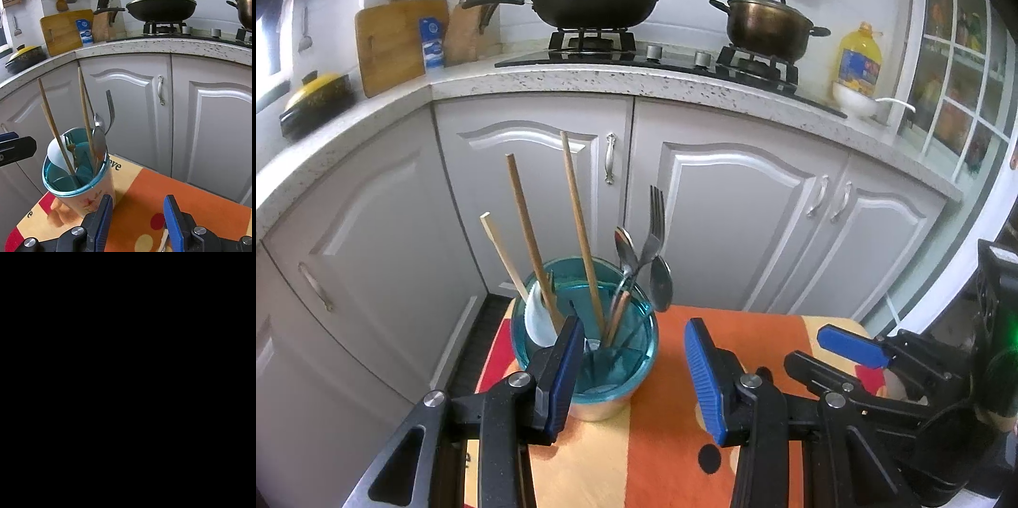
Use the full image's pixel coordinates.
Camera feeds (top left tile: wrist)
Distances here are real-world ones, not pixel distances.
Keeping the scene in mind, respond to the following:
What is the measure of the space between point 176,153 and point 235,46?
19.17 inches

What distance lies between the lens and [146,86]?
0.579 metres

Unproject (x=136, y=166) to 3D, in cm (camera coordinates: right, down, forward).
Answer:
(2.5, 9.6, 38.3)

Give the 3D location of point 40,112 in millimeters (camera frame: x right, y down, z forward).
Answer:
(-364, -74, 637)

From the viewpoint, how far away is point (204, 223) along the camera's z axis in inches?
9.11

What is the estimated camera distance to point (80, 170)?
0.927 feet

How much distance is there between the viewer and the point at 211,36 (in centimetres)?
44.0

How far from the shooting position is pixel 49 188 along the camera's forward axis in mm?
222

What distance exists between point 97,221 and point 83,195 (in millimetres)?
149

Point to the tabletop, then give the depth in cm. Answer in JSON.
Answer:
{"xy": [226, 224], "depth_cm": 21.6}

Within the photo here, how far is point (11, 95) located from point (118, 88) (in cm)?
43.4

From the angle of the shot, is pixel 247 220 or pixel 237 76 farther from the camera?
pixel 237 76

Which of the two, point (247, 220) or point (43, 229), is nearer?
point (247, 220)

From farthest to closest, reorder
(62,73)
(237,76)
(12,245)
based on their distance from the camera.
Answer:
(62,73), (237,76), (12,245)

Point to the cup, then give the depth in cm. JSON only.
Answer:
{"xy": [78, 179], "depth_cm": 27.1}

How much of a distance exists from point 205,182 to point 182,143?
0.724 feet

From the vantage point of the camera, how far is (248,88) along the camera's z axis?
352 mm

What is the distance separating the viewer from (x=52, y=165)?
0.885ft

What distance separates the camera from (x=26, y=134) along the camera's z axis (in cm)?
59.8
